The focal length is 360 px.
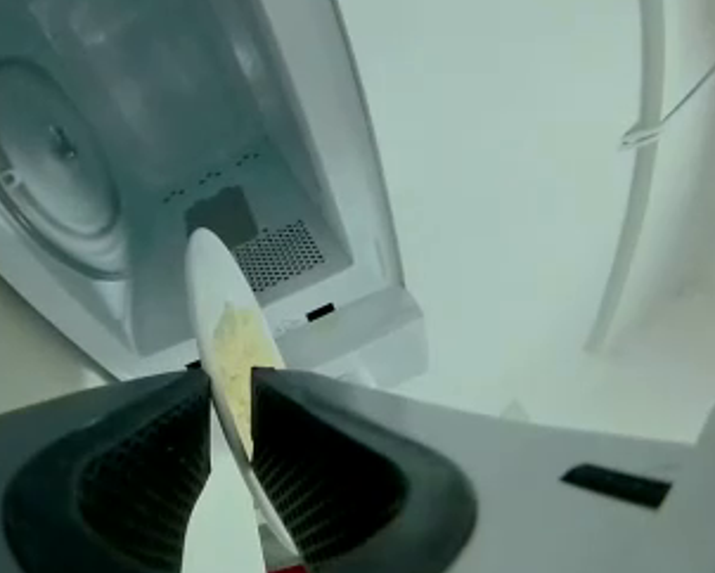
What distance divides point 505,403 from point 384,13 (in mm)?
1862

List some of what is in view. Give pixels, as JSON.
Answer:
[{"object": "plate", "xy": [230, 361]}]

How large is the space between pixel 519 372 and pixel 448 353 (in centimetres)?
61.5

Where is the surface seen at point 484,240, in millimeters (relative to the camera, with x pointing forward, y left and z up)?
(980, -335, 111)

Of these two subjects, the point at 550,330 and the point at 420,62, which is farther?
the point at 550,330

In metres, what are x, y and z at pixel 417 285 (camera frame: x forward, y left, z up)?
(0.974, -0.155, 0.002)

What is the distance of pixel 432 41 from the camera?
1.862ft

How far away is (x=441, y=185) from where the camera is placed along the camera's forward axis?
2.599 ft

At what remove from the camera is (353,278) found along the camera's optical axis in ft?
0.923

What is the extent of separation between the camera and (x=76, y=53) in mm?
245

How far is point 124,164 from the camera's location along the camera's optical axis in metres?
0.349

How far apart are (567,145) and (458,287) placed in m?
0.477

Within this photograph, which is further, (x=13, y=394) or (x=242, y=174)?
(x=242, y=174)

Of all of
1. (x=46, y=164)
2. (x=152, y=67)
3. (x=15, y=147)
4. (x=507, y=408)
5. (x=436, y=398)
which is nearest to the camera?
(x=15, y=147)

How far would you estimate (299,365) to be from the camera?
0.285 metres

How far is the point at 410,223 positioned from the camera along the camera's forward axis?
81.9 centimetres

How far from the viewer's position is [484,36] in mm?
611

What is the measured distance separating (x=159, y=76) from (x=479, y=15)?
0.604 metres
